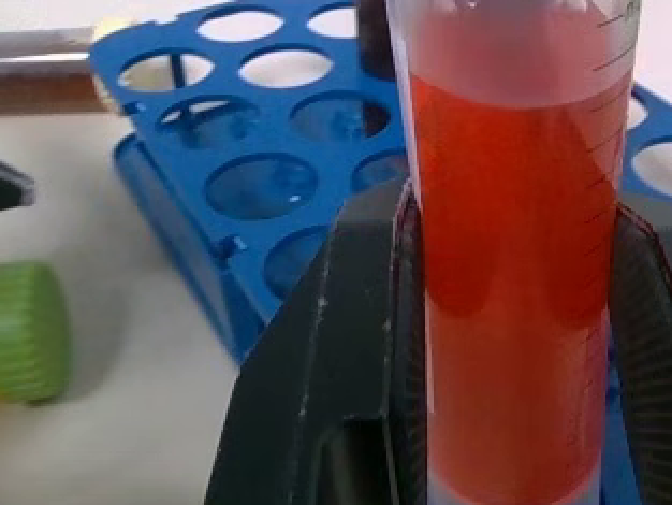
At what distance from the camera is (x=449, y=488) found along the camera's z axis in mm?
123

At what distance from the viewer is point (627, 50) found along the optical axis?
84 millimetres

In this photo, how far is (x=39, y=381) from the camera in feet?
0.683

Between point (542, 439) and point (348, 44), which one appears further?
point (348, 44)

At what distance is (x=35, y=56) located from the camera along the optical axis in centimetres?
31.4

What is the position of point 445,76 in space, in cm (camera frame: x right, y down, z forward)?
(1.1, -1.8, 8.4)

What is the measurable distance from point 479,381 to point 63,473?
0.404 ft

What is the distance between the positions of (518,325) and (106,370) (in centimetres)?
14.5

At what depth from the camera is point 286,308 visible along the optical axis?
0.262 ft

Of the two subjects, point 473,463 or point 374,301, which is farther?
point 473,463

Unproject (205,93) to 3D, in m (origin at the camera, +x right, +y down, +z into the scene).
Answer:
(-0.036, -0.044, 0.238)

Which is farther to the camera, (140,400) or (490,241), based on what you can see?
(140,400)

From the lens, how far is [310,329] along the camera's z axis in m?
0.076

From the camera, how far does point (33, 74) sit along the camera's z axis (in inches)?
12.35

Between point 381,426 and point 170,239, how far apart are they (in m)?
0.179

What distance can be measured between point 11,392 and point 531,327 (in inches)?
5.86

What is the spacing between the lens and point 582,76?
81mm

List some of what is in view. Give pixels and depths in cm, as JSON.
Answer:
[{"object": "red tube", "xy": [512, 250], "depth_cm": 9.3}]
